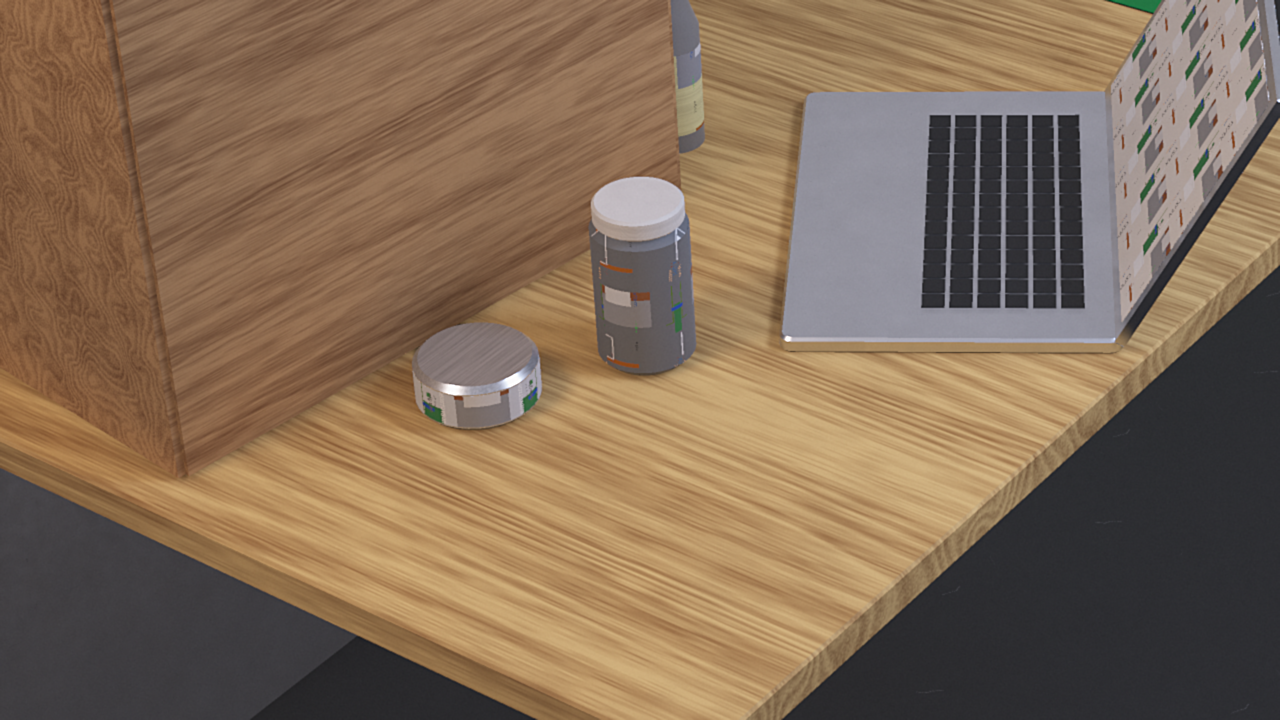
Give an estimate of the distance between the spot at x=797, y=163 and the laptop located at x=1025, y=196. (in feet) Answer in JSON.
Answer:
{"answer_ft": 0.6}
Q: distance between the jar located at x=642, y=276 and the spot at x=1174, y=368, in feet? Answer in JSON.
Answer:
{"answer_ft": 5.7}
Does the jar located at x=642, y=276 appear closer to the camera than the spot at x=1174, y=368 in this picture? Answer in JSON.
Answer:
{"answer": true}
In this image, which is closer: the laptop located at x=1025, y=196 or the spot at x=663, y=583? Answer in JSON.
Answer:
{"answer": "spot at x=663, y=583"}
